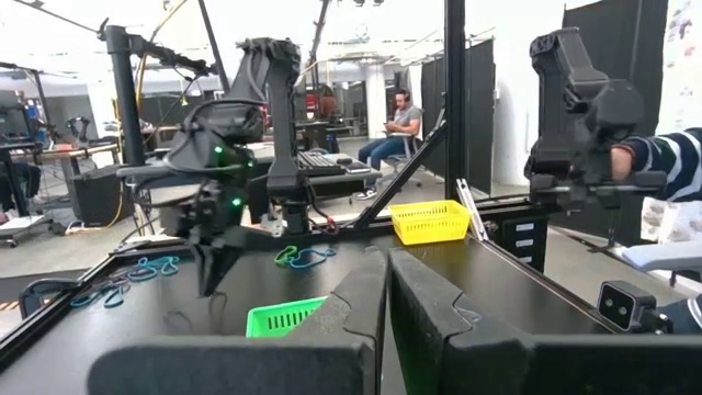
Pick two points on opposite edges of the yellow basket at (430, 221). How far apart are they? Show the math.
True span: about 15.3 cm
Edges: (394, 226), (470, 218)
Span in the image = sqrt((470 - 394)^2 + (226 - 218)^2) = 76 px
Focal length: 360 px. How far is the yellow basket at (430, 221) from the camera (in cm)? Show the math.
Depth = focal length * true span / span in the image = 360 * 15.3 / 76 = 72.5 cm
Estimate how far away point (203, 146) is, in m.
0.431
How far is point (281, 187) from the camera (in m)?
0.722
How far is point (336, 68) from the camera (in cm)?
435.0
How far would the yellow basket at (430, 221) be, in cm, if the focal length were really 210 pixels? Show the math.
Depth = focal length * true span / span in the image = 210 * 15.3 / 76 = 42.3 cm
